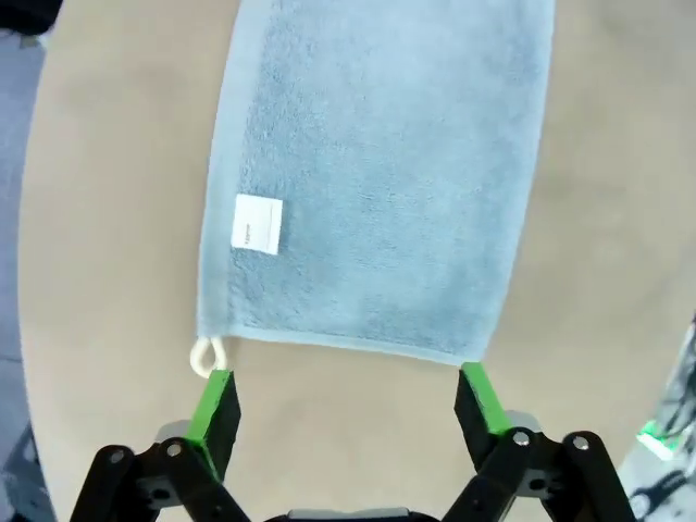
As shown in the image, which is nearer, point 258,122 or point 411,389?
point 258,122

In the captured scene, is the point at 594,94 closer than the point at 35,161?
No

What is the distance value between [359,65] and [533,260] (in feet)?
0.555

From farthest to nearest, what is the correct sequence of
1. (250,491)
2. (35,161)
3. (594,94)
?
(250,491)
(594,94)
(35,161)

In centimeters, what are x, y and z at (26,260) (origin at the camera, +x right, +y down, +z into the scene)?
(-22.9, -0.6, 21.6)

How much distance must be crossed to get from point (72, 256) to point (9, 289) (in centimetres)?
134.8

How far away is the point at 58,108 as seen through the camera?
0.193m

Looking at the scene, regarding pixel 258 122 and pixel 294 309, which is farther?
pixel 294 309

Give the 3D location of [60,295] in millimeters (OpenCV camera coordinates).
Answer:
(-201, 19, 225)

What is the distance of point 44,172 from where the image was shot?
0.203 metres

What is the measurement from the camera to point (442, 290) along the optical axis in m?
0.248

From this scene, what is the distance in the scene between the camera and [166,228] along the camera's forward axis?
222mm

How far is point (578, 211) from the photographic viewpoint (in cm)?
24.4

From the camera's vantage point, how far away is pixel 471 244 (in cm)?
24.1

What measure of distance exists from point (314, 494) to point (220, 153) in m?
0.265

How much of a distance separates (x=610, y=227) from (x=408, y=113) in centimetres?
17.6

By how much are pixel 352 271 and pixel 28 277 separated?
0.234 metres

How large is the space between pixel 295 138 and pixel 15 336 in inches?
61.11

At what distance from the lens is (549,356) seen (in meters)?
0.272

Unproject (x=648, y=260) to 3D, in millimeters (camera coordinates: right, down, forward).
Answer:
(252, -7, 261)

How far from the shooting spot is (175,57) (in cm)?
19.5

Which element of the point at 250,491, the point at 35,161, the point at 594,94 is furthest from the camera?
the point at 250,491

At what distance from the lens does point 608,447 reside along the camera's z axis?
12.36 inches
